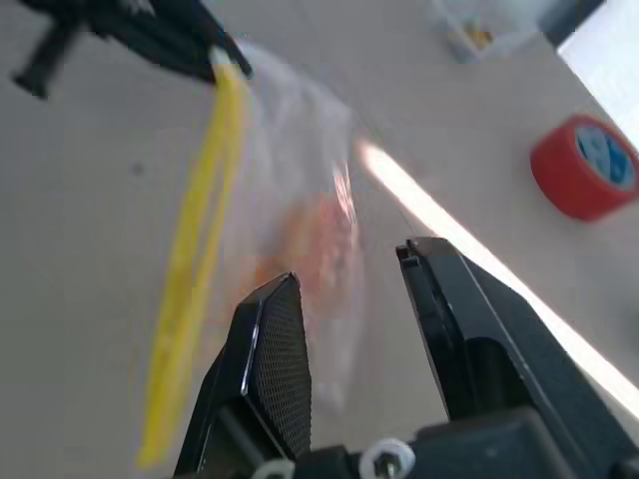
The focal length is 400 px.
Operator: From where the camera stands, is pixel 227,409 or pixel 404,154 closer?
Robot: pixel 227,409
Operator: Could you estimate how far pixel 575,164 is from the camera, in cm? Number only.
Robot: 40.8
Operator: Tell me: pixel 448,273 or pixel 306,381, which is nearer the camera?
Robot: pixel 448,273
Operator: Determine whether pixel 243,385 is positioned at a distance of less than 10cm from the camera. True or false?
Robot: True
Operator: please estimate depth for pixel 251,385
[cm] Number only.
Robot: 6.4
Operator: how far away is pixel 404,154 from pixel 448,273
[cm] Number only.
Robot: 33.8
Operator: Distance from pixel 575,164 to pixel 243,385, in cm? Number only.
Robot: 45.8
